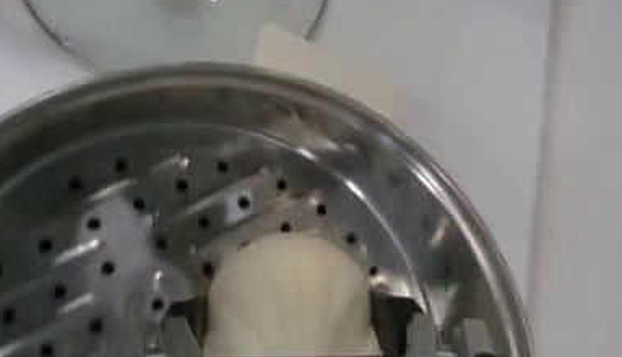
the spot at [614, 85] range from camera: 53 centimeters
estimated depth of the spot at [187, 21]: 46 centimeters
the spot at [491, 26] distance from viewpoint: 58 centimeters
dist the spot at [85, 253] to the spot at [491, 26]: 48 centimeters
the spot at [218, 226] depth value: 29 centimeters
farther from viewpoint the spot at [36, 156] vs the spot at [190, 268]: The spot at [190, 268]
d(the spot at [614, 85], the spot at [218, 226]): 43 centimeters
